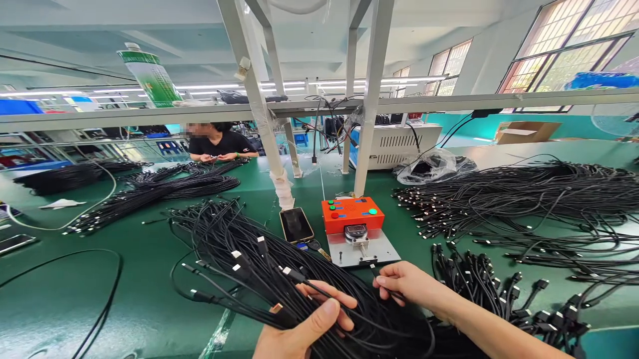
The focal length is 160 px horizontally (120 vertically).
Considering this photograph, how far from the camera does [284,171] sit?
51.8cm

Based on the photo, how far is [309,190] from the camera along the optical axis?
94.7cm

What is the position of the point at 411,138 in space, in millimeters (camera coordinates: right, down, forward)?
(420, -272, 783)

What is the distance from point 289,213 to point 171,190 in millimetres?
632

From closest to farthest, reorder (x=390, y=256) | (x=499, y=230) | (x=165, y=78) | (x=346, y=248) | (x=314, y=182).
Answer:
(x=390, y=256), (x=346, y=248), (x=499, y=230), (x=165, y=78), (x=314, y=182)

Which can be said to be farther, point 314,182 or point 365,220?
point 314,182

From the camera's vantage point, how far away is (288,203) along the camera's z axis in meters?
0.59

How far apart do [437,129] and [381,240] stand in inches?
31.40

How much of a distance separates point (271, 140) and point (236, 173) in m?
0.73

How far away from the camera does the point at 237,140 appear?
1372 millimetres

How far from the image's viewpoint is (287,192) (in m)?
0.57

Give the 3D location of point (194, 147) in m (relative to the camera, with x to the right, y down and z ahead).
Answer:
(-1.139, -0.369, 1.352)

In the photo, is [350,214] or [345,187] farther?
[345,187]

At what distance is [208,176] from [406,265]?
1.10 metres

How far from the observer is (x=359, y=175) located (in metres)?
0.56

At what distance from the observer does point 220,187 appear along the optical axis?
2.581 feet

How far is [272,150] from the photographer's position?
1.499 feet

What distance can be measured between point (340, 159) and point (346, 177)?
0.940 feet

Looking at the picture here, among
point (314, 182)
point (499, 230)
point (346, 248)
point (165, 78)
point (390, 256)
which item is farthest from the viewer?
point (314, 182)

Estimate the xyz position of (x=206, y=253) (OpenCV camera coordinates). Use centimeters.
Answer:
(-29.7, 24.2, 38.6)

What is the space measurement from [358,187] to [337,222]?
0.23 m

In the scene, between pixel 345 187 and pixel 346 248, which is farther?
pixel 345 187

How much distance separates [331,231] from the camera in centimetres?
42.1
